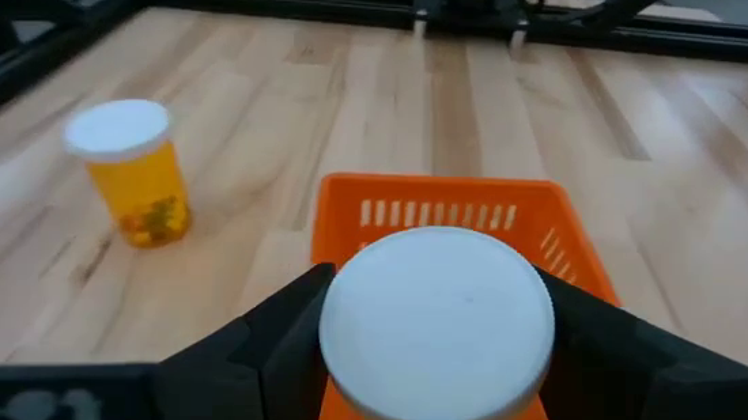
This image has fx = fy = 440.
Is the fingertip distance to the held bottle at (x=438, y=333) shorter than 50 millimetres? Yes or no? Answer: yes
